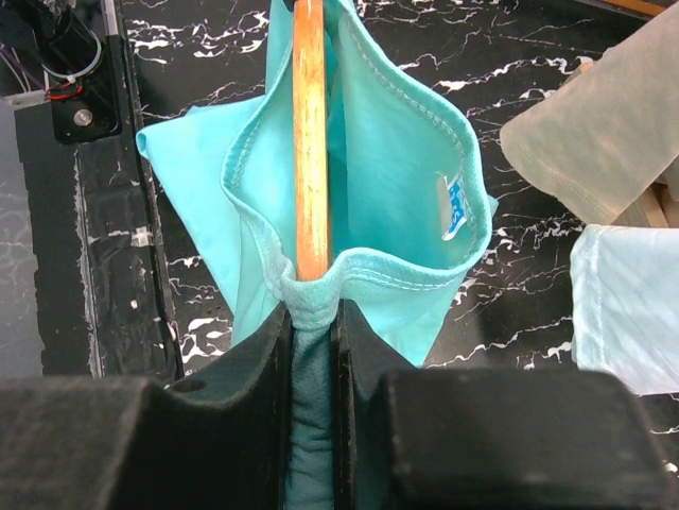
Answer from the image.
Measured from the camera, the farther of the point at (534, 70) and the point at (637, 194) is the point at (534, 70).
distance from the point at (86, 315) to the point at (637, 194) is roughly 0.466 metres
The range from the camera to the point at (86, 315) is 0.410 metres.
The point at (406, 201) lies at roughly 0.187 metres from the camera.
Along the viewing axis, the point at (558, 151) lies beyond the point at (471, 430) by 0.231 metres.
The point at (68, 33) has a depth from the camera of 0.403 metres.
